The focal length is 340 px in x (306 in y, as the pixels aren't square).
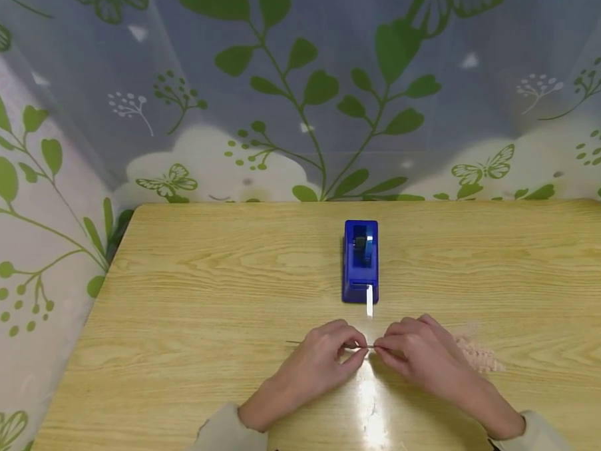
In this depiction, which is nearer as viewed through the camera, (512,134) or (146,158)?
(512,134)

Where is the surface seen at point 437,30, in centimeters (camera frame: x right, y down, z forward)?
(17.5, -27.5, 41.9)

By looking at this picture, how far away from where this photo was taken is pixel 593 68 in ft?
1.416

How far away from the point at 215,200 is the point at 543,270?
65.9cm

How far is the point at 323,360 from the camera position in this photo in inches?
16.53

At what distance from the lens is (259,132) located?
569mm

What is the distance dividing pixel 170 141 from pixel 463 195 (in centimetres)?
57.8

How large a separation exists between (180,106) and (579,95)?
589 mm

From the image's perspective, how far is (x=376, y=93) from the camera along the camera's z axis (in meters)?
0.481

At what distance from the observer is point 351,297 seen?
561 millimetres

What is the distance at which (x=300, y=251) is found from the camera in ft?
2.102

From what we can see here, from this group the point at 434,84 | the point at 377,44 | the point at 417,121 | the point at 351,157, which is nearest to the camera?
the point at 377,44

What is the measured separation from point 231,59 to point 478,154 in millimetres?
444

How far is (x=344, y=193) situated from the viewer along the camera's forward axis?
2.272ft

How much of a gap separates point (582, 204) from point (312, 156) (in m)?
0.578

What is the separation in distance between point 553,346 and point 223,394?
510 millimetres

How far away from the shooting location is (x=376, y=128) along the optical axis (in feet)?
1.763

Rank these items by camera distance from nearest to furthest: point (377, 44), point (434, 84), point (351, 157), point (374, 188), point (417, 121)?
point (377, 44)
point (434, 84)
point (417, 121)
point (351, 157)
point (374, 188)

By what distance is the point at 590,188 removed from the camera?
64.0cm

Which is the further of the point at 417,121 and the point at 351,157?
the point at 351,157

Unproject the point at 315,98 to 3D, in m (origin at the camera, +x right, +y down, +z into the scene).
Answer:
(0.022, -0.209, 0.497)

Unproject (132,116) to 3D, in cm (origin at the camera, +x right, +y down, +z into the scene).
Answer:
(-26.6, -19.2, 55.0)

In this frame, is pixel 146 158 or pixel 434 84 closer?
pixel 434 84
